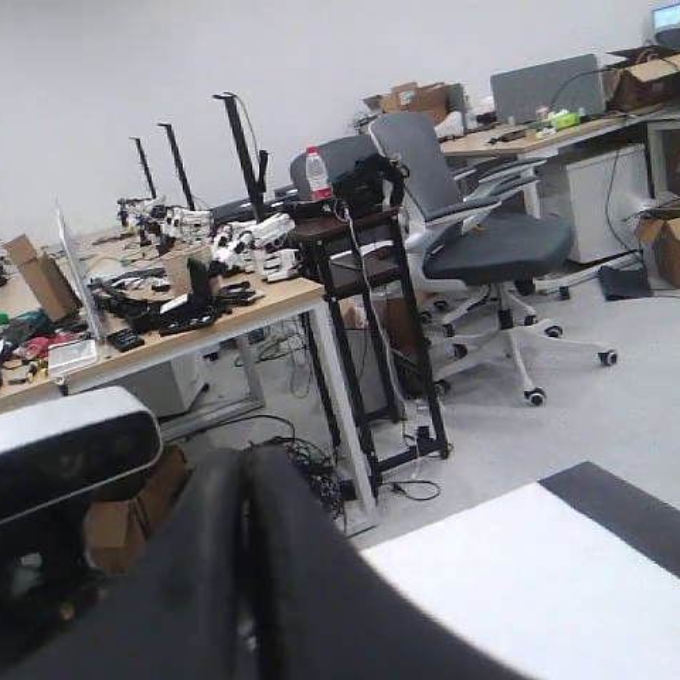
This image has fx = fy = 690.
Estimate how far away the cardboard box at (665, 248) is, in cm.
301.7
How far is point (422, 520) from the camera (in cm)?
197.6
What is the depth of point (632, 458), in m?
1.970
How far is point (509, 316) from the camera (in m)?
2.690
